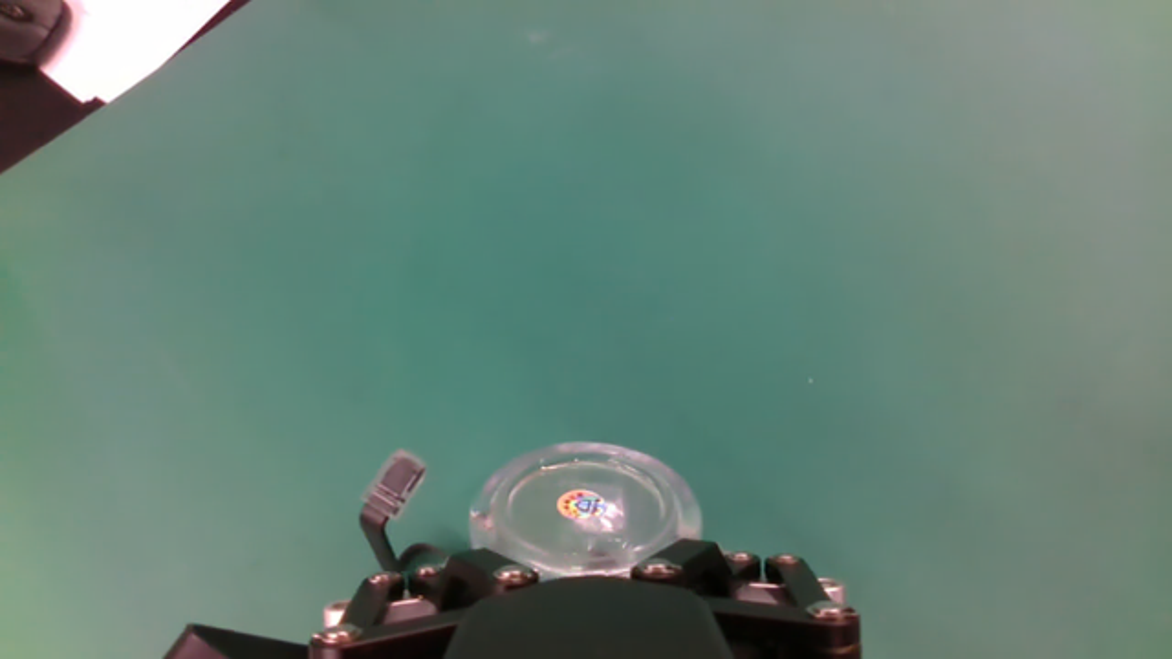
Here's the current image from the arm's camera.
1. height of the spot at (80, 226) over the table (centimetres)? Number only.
0.0
